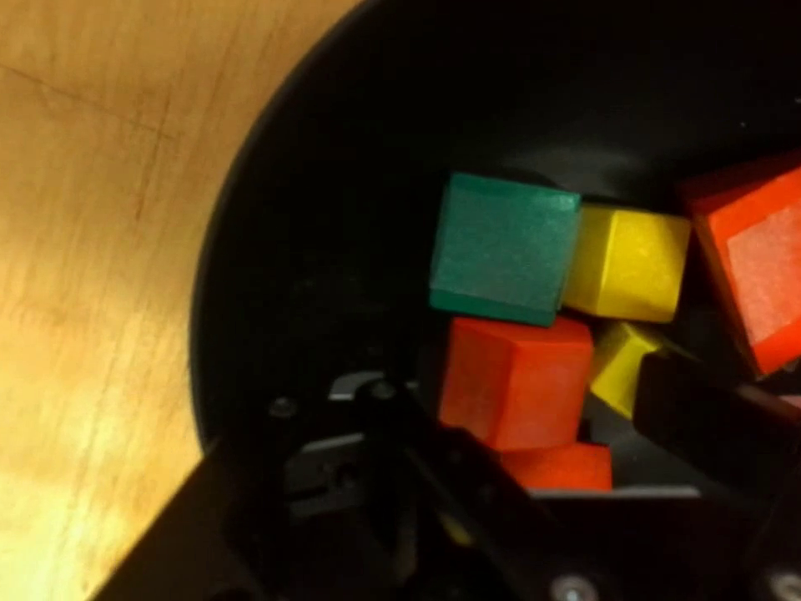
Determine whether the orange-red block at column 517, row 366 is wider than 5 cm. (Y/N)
N
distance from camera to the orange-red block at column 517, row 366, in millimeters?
147
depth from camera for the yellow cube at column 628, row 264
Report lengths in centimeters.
15.5
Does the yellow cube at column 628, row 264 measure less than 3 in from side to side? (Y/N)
Y
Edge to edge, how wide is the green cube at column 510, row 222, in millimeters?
34
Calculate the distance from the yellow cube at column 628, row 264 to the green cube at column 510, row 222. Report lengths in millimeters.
32
